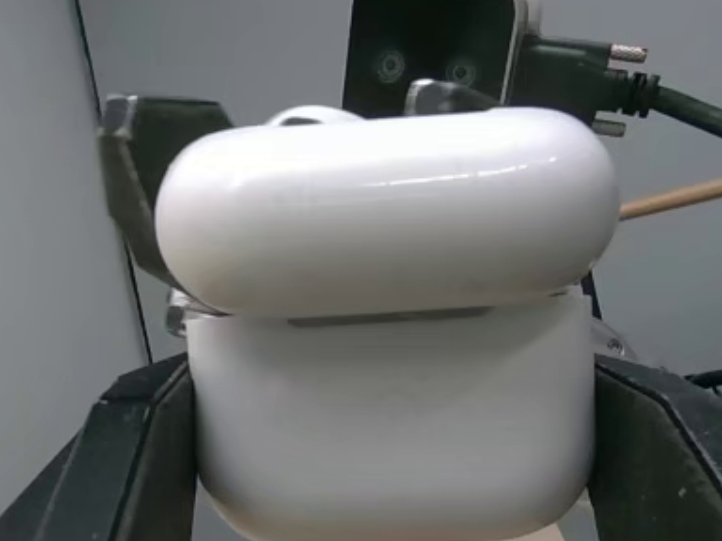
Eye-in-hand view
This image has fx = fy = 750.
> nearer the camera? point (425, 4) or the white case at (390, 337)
The white case at (390, 337)
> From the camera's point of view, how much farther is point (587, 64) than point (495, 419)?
Around 9.6 cm
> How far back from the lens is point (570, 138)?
Around 7.8 cm
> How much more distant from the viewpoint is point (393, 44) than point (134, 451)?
Around 11.7 cm
